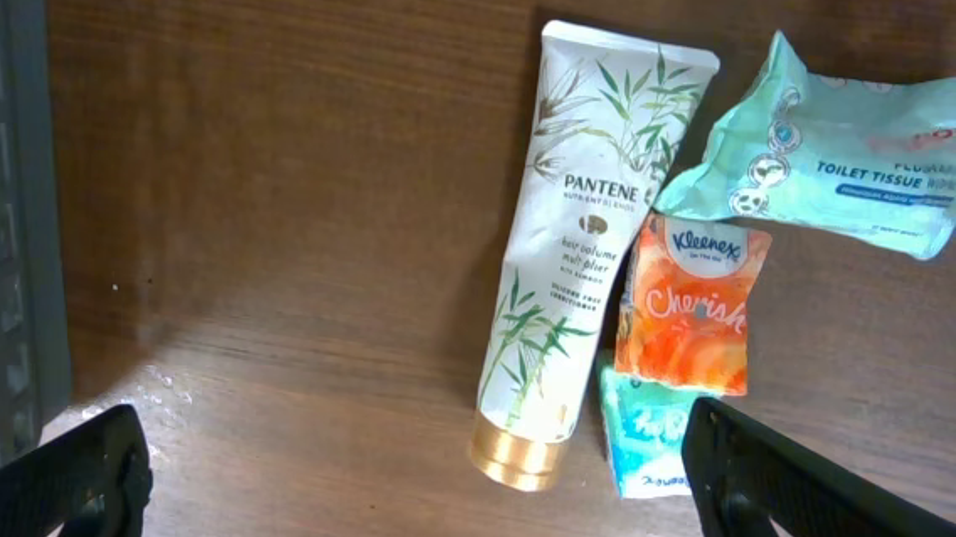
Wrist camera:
Question: Which vertical line of a 3x3 composition grid lies farther from the orange tissue pack: left or right?
Answer: left

Question: Compared with the spot now at the image centre, does the orange tissue pack slip out of the picture earlier or later when the camera turns right?
Answer: later

Question: If the arms must not cross, with one working from the image's left and the other from its right, which object goes to the right arm, the Pantene tube or the green packet @ (x=830, y=152)?
Answer: the green packet

Question: In this frame rotated by 180 degrees, is the green packet @ (x=830, y=152) to the right or left of the Pantene tube?
Answer: left

Question: If the photo were rotated 90 degrees clockwise, which would be further left: the green packet @ (x=830, y=152) or the orange tissue pack?
Answer: the orange tissue pack

